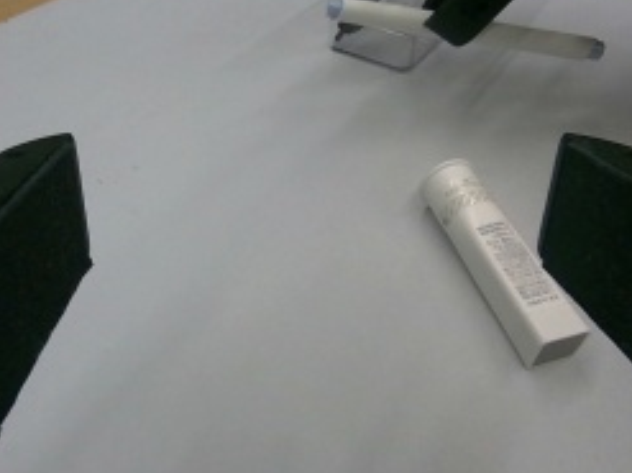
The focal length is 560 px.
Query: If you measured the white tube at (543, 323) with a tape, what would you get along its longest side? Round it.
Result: 9 cm.
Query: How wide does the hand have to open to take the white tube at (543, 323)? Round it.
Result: Approximately 2 cm.
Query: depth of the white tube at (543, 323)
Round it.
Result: Looks like 19 cm.
